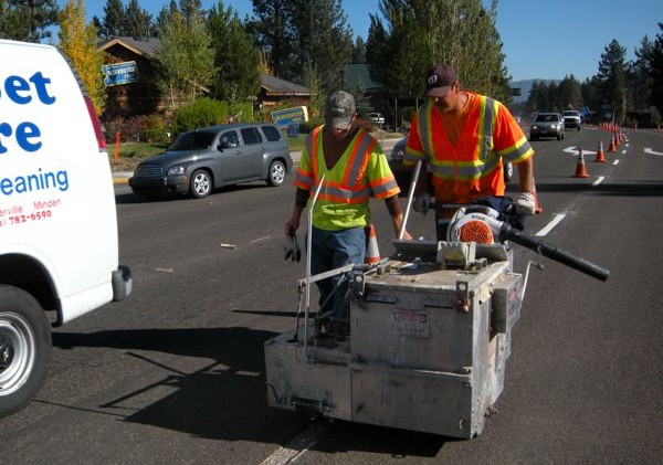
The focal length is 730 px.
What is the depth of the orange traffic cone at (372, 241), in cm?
522.7
